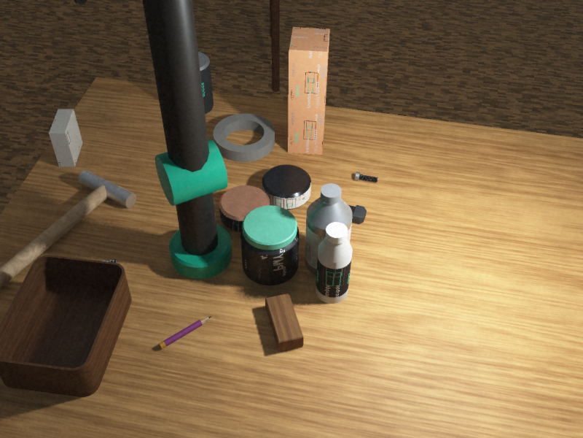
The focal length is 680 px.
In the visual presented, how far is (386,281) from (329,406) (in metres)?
0.238

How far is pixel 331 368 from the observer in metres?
0.956

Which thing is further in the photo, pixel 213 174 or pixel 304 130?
pixel 304 130

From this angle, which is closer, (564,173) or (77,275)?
(77,275)

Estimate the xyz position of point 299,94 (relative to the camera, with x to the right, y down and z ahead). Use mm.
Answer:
(13, -215, 1182)

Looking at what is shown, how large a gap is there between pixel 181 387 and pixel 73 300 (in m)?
0.230

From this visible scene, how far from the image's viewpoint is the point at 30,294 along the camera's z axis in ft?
3.260

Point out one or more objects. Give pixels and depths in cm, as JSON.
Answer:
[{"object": "pen", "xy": [182, 333], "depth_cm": 98.4}, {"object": "block", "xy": [283, 322], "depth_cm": 97.9}, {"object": "bottle", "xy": [334, 264], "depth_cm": 97.0}, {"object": "bin", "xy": [63, 325], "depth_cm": 99.7}]

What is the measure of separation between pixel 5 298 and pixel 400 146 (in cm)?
73.9

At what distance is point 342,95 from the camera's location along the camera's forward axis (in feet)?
8.294

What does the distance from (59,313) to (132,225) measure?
0.201 m

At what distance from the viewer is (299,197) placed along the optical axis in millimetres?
1158

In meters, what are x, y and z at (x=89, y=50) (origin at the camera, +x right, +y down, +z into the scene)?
(-0.809, -0.675, 2.728)

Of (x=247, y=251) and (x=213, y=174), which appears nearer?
(x=213, y=174)

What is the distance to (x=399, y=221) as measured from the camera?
1.157 meters

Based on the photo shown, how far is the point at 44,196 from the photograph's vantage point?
119.0cm

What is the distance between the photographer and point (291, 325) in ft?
3.198

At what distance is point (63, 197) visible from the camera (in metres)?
1.189
